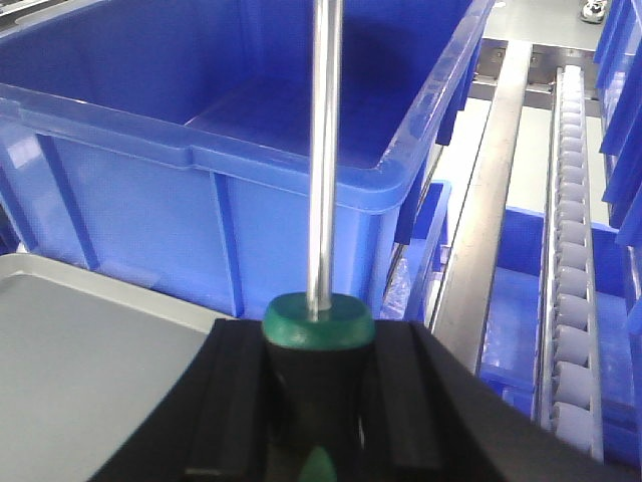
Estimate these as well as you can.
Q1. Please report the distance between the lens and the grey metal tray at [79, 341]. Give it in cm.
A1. 37.2

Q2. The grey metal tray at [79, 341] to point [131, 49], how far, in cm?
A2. 30.3

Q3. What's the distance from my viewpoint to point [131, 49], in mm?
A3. 515

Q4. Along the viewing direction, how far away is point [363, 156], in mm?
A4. 605

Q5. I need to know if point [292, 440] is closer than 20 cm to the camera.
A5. yes

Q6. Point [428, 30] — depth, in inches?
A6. 25.3

